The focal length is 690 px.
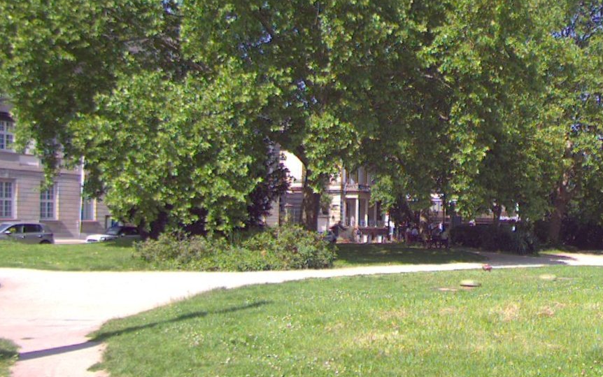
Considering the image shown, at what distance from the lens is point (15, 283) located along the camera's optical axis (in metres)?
14.7

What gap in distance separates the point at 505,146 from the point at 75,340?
25.7m

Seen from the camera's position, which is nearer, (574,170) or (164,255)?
(164,255)

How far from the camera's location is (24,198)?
183 ft

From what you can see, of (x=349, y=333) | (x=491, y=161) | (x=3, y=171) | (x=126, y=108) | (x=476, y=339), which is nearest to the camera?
(x=476, y=339)

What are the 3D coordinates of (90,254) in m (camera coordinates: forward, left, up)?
(25.36, 7.27, -2.30)

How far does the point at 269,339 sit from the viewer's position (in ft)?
22.8

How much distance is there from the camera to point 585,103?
40327 mm

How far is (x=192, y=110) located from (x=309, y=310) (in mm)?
17034

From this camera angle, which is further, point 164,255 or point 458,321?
point 164,255

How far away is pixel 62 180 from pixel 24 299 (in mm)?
47703

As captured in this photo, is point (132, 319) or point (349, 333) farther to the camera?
point (132, 319)

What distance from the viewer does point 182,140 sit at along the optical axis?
23580 mm

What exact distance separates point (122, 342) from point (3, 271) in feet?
38.3

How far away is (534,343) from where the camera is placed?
6362 millimetres

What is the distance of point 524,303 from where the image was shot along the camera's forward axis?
861cm

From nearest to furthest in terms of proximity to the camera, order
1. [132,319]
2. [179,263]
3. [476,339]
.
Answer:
[476,339] → [132,319] → [179,263]

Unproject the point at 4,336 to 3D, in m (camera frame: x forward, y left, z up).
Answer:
(8.15, 3.28, -1.60)

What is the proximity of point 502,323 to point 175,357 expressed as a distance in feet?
11.2

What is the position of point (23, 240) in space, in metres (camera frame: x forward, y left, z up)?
(30.40, 11.37, -2.13)

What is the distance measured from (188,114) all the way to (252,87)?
8.31 ft

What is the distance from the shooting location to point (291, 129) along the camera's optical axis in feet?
97.9

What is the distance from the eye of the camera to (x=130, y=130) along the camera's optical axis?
2393 cm
